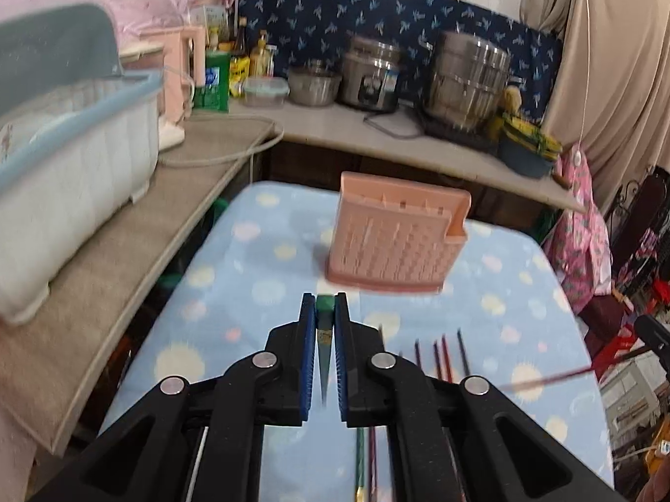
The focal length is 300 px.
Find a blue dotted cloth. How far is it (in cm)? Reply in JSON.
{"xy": [243, 286], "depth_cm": 39.9}
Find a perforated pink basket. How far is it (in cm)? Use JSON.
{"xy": [401, 235], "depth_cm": 36.9}
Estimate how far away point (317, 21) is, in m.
1.061
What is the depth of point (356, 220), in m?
0.364
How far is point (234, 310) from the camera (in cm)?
36.4
